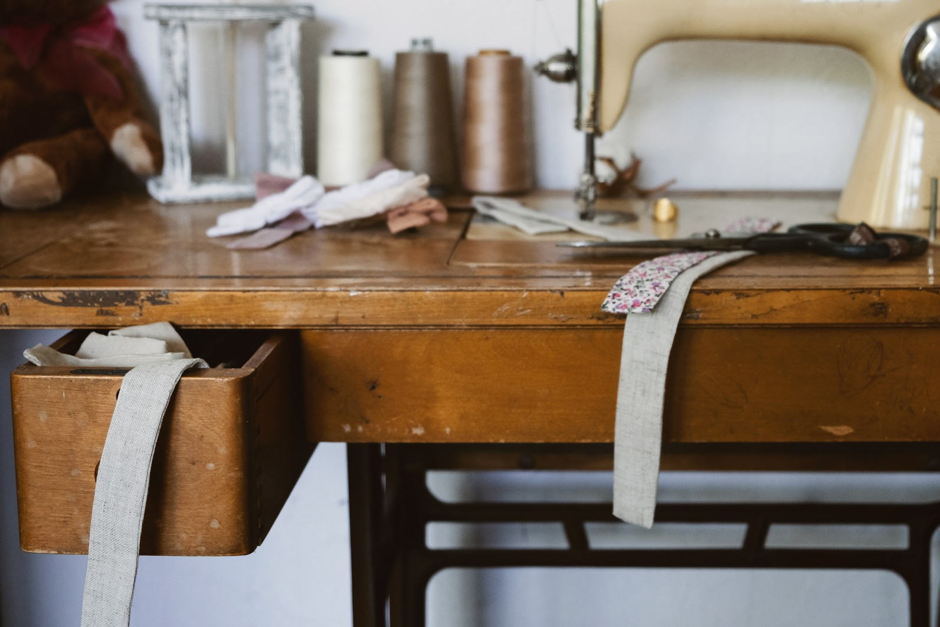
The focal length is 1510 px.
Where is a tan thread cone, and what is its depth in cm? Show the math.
Position in the image: (424, 118)
Opposite edges: (416, 52), (432, 186)
Span in the image = √((432 - 416)² + (186 - 52)²) = 135 px
Actual span ≈ 11.4 cm
Depth = focal length · actual span / span in the image = 1510 · 11.4 / 135 = 127.5 cm
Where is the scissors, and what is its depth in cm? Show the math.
Position in the image: (790, 243)
Opposite edges: (559, 243), (926, 243)
Span in the image = 926 - 559 = 367 px
Actual span ≈ 25.1 cm
Depth = focal length · actual span / span in the image = 1510 · 25.1 / 367 = 103.3 cm
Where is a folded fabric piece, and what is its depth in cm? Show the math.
Position in the image: (649, 394)
Opposite edges: (620, 518), (681, 271)
Span in the image = √((681 - 620)² + (518 - 271)²) = 254 px
Actual span ≈ 16.0 cm
Depth = focal length · actual span / span in the image = 1510 · 16.0 / 254 = 95.1 cm
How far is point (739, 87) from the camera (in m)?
1.357
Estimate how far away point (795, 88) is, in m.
1.357
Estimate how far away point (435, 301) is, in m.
0.961
